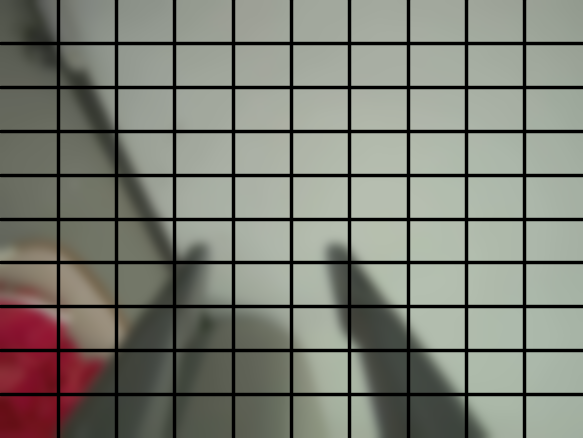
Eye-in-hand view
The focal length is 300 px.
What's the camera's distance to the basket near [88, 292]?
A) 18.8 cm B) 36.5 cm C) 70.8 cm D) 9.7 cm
B)
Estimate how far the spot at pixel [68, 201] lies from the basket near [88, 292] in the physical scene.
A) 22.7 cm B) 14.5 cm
A)
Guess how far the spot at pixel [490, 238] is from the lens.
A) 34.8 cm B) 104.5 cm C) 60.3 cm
C)
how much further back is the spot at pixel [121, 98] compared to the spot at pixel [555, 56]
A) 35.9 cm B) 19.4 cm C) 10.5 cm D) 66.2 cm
C)
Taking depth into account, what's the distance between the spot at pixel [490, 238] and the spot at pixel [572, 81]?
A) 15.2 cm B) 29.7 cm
B)
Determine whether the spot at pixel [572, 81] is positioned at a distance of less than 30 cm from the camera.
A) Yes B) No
B)
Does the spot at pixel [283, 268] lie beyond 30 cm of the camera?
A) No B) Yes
B)
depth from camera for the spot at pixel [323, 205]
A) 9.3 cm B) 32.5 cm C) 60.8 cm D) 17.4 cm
C)
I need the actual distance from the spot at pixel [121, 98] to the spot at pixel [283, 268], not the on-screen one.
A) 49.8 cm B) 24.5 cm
A)
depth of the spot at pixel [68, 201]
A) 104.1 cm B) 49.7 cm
B)
